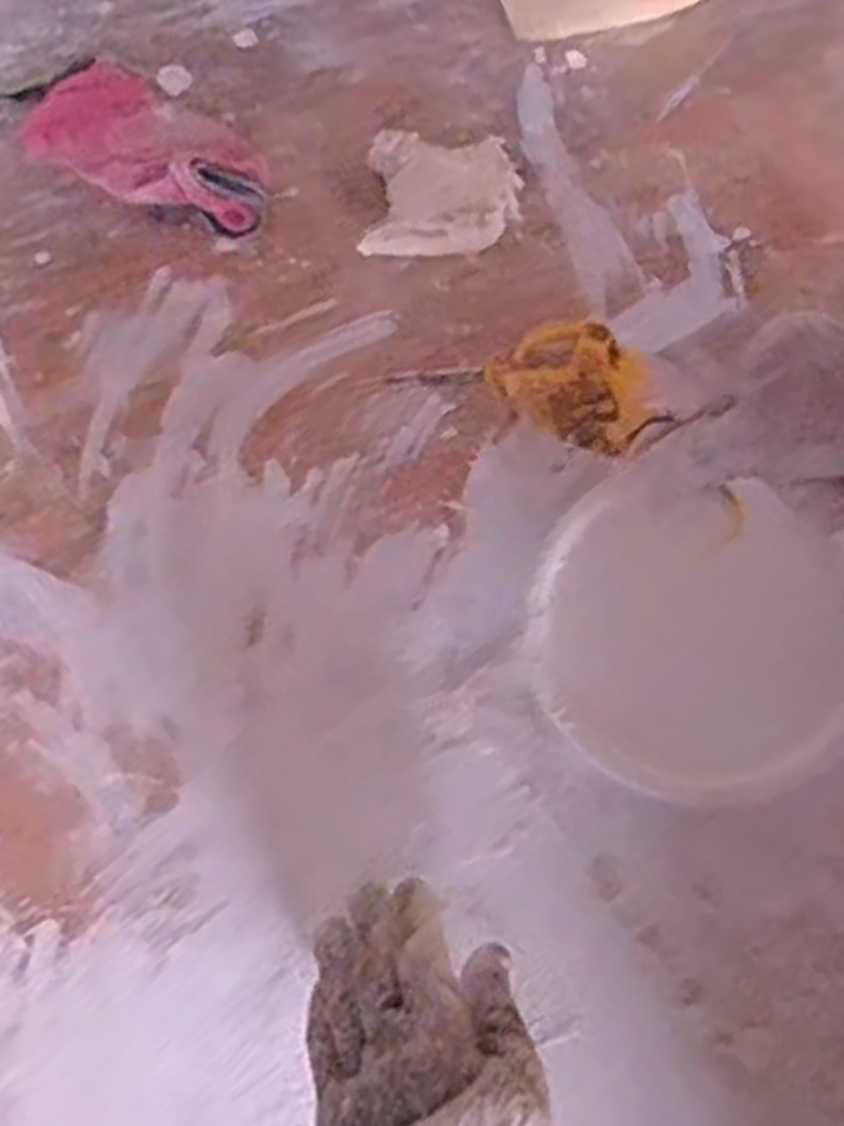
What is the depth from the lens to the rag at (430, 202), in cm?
70.8
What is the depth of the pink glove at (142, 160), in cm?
71.3
